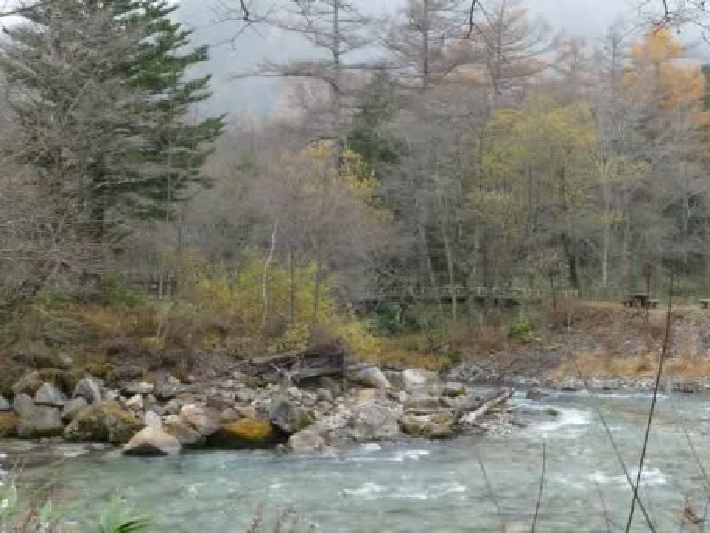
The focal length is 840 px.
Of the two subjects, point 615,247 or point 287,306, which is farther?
point 615,247

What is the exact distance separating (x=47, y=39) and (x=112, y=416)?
23.6 ft

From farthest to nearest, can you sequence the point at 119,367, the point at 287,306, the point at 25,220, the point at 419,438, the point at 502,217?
1. the point at 502,217
2. the point at 287,306
3. the point at 119,367
4. the point at 419,438
5. the point at 25,220

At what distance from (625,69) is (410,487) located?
106 feet

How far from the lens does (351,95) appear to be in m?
33.8

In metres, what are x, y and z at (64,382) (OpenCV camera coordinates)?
(-5.83, 2.33, 16.83)

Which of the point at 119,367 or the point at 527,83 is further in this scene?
the point at 527,83

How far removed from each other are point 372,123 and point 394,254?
5.82m

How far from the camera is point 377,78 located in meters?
34.0

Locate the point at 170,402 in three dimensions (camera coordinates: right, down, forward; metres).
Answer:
(-3.69, 2.72, 16.76)

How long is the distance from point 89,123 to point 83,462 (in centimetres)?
830

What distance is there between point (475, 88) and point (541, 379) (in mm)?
10852

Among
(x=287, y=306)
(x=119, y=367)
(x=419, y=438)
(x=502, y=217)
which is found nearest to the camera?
(x=419, y=438)

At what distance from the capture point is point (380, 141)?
33.4 meters

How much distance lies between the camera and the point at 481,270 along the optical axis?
106 ft

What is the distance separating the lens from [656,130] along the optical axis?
114 feet

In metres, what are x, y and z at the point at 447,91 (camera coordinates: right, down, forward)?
(3.34, -6.31, 30.30)

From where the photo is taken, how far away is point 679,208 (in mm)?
35013

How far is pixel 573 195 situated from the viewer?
99.9 ft

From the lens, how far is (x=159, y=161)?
22.5 meters

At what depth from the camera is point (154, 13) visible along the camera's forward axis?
22.0 metres

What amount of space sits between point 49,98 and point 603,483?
455 inches

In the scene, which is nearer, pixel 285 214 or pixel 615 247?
pixel 285 214
